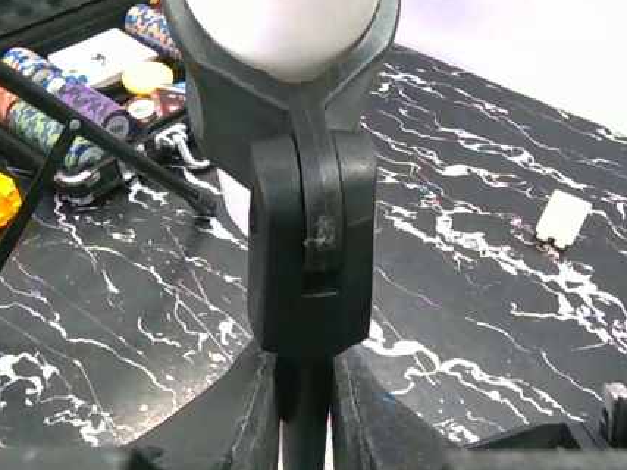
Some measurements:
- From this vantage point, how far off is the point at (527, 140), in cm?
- 61.5 cm
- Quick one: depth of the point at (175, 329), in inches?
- 16.4 in
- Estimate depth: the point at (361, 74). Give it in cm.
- 9.9 cm
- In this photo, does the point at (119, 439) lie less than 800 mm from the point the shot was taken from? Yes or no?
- Yes
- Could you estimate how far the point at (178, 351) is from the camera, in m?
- 0.405 m
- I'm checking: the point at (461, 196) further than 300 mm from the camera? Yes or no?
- Yes
